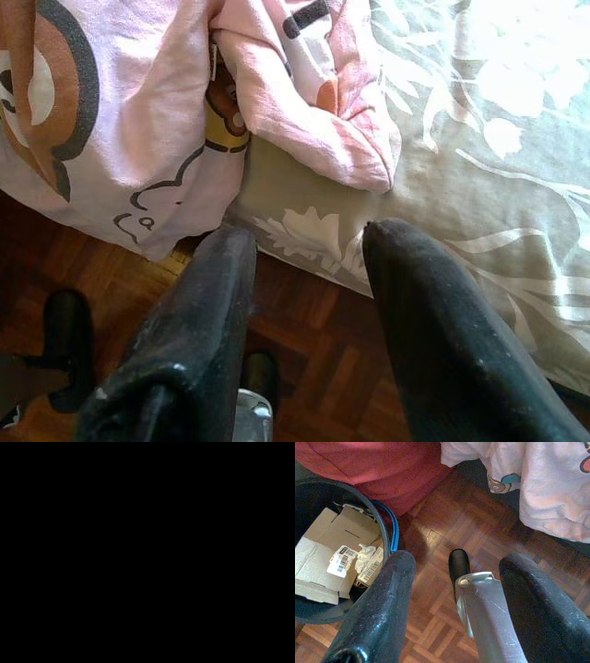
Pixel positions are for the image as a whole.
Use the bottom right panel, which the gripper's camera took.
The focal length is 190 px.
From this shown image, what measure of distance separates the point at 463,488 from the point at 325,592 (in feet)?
1.673

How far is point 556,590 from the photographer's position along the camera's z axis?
0.218 ft

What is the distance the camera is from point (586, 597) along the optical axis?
0.634 m

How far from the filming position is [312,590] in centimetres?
41.3

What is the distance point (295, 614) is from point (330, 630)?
34.7 cm

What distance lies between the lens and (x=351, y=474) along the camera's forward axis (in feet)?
1.143

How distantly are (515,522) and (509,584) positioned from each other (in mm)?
600

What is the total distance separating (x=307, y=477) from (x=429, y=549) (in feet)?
1.278

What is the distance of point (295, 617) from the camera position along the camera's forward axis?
0.371 metres

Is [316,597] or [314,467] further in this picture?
[316,597]

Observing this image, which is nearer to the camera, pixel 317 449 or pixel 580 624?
pixel 580 624

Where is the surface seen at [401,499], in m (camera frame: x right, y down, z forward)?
(-0.113, -0.142, 0.500)

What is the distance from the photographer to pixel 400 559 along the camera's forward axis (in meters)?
0.086

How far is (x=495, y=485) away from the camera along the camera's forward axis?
0.393m

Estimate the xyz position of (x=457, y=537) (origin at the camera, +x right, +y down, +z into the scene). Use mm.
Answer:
(52, -53, 648)

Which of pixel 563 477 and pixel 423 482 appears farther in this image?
pixel 423 482

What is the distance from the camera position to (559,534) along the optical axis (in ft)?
1.300

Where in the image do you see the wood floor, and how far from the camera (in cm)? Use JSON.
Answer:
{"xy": [447, 534], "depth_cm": 64.9}
